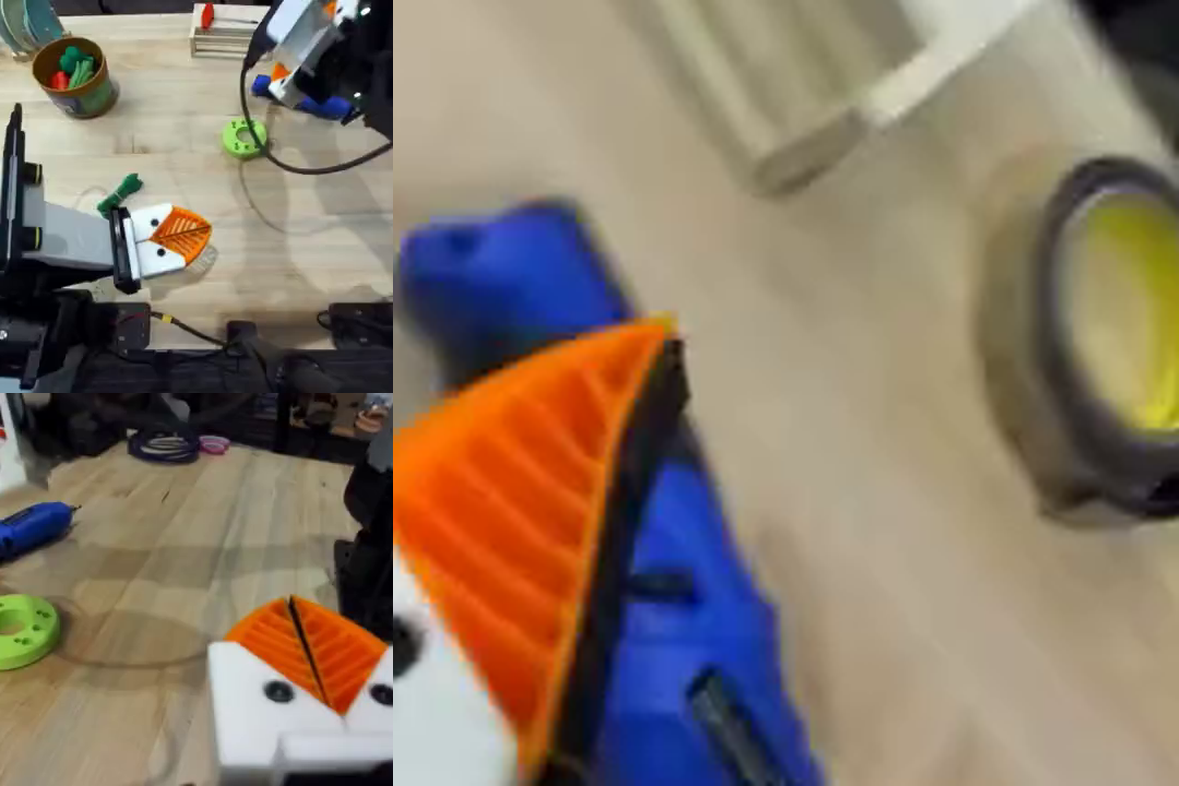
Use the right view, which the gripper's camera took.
Q: the depth at pixel (640, 100)?
A: 0.35 m
Q: the depth at pixel (745, 451)?
A: 0.35 m
Q: the depth at pixel (950, 327)?
A: 0.41 m
Q: the depth at the screwdriver at (708, 633)?
A: 0.29 m
